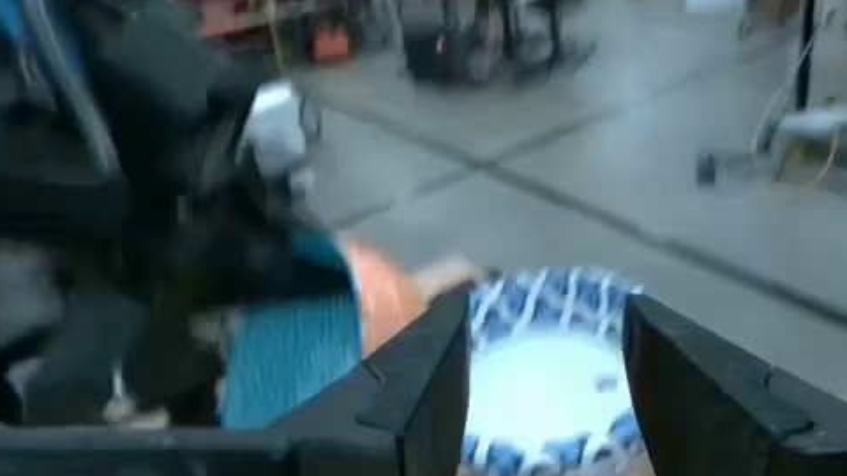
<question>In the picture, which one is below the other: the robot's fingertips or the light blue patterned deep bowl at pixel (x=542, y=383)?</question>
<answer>the light blue patterned deep bowl at pixel (x=542, y=383)</answer>
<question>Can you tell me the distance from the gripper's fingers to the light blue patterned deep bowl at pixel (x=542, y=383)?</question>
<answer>324 mm</answer>
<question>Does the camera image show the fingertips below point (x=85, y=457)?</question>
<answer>no</answer>
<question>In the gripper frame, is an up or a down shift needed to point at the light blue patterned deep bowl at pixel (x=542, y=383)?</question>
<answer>down</answer>
